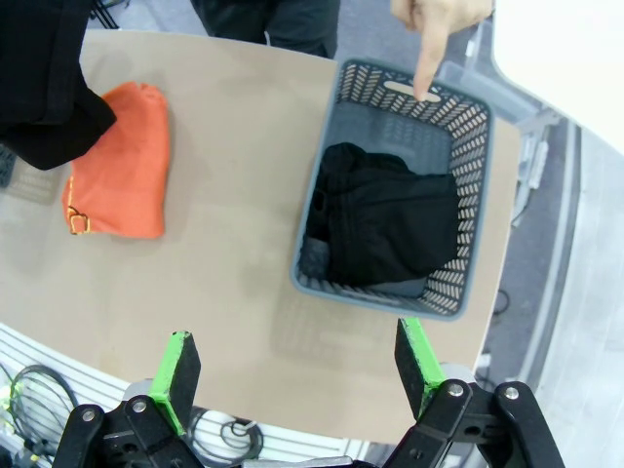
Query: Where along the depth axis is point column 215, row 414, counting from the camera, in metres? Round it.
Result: 0.64 metres, roughly.
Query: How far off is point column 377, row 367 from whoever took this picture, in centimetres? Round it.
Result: Its depth is about 53 centimetres.
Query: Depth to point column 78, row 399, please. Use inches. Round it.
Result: That's 25 inches.
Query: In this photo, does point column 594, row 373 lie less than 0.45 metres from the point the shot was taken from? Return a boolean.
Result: false
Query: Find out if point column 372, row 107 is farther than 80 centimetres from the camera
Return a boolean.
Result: false
